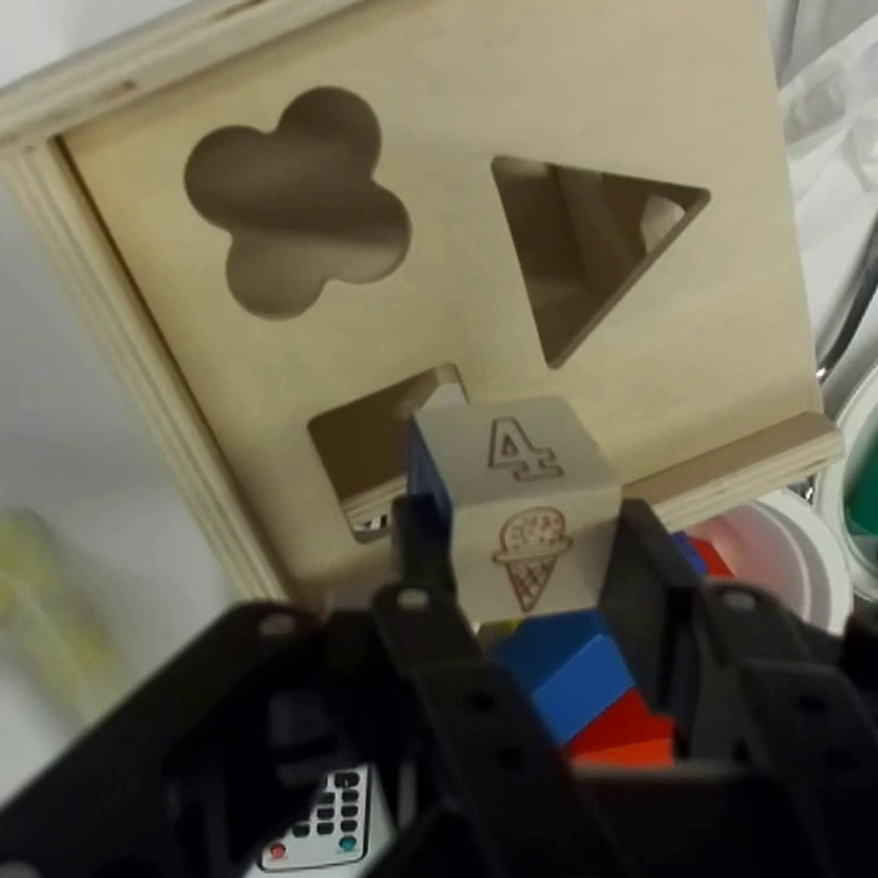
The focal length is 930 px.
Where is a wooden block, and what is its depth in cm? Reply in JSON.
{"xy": [509, 464], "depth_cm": 16.0}
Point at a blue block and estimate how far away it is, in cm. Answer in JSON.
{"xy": [559, 654], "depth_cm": 32.1}
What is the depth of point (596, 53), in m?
0.18
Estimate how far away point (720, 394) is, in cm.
21.8
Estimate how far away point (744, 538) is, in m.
0.36
